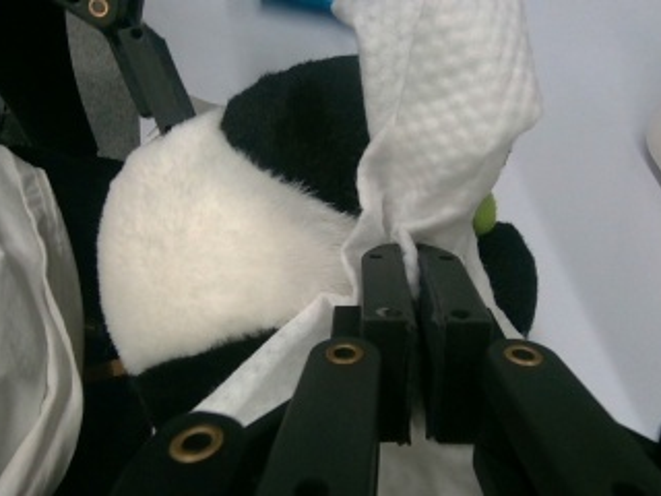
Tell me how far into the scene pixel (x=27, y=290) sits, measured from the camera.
12 inches
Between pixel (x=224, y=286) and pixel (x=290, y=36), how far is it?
11 inches
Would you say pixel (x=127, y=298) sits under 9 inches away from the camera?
yes
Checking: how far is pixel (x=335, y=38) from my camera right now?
14 inches
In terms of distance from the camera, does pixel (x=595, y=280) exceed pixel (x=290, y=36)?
no
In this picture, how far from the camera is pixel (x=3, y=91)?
18 inches
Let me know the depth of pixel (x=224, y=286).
5 inches
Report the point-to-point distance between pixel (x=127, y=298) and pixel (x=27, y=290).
8 inches
